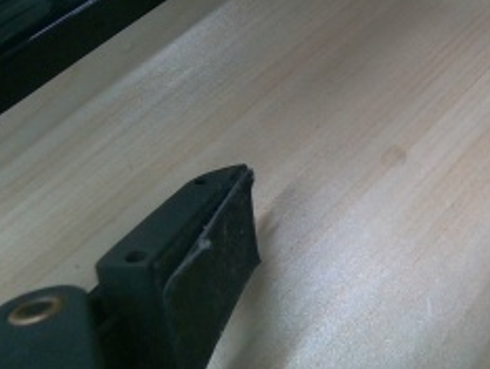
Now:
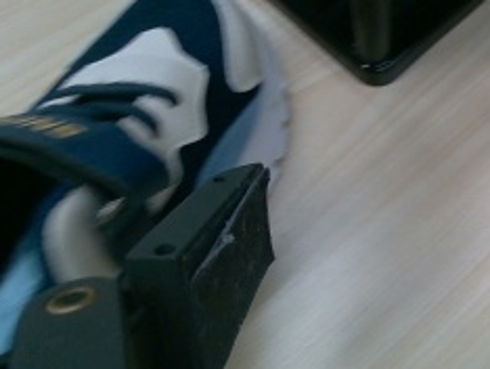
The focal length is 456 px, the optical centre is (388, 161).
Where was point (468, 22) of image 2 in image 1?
[11, 115]
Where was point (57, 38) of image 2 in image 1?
out of view
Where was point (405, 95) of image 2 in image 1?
out of view
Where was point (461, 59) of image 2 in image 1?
out of view
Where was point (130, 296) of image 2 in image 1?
on the gripper
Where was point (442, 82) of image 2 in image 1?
out of view
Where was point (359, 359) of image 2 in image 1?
out of view
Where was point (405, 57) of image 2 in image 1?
out of view
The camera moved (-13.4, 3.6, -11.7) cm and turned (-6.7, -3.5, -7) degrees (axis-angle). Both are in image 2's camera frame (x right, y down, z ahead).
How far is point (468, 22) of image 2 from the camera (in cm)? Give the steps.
In image 1: (11, 115)
Lens distortion: small
Without the rotation = (11, 115) rotated by (6.7, 3.5, 7) degrees = (59, 20)
Parallax in x = 59 - 468 = -409 px
Pixels from centre = 59 - 388 = -329 px
Depth = (focal length * move right - pixels from centre * move ahead) / parallax = (456 * (-13.4) - (-329) * (-11.7)) / (-409) = (-6110.4 - 3849.3) / (-409) = -9959.7 / (-409) = 24.4 cm
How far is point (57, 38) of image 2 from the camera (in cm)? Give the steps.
In image 1: out of view, so can't triangulate
Estimated depth: about 23.4 cm
